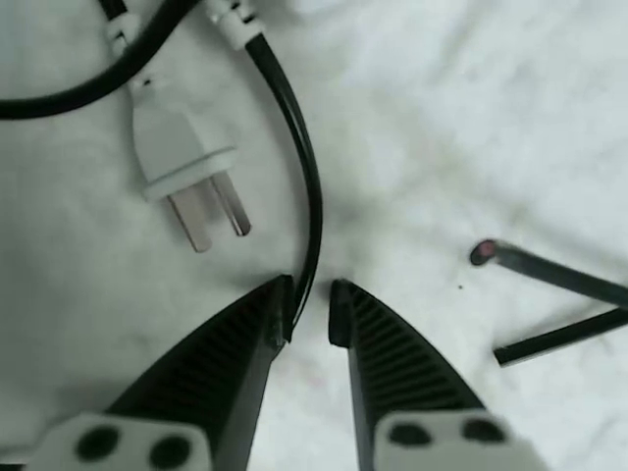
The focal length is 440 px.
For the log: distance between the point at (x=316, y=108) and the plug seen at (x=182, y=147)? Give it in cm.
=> about 3.2 centimetres
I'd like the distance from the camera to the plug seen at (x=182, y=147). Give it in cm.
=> about 9.9 centimetres
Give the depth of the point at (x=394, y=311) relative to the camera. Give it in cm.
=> about 11.2 centimetres
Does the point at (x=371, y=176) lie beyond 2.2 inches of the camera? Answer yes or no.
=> yes
